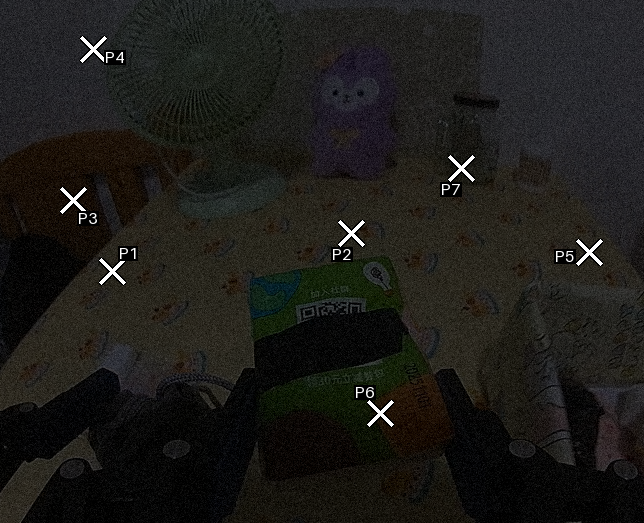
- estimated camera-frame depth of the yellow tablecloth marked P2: 43.1 cm.
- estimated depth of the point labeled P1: 40.9 cm.
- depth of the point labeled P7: 53.3 cm.
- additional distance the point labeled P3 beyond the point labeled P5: 41.8 cm.
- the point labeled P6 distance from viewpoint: 9.1 cm.
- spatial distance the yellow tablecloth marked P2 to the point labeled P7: 23.6 cm.
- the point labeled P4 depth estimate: 58.9 cm.
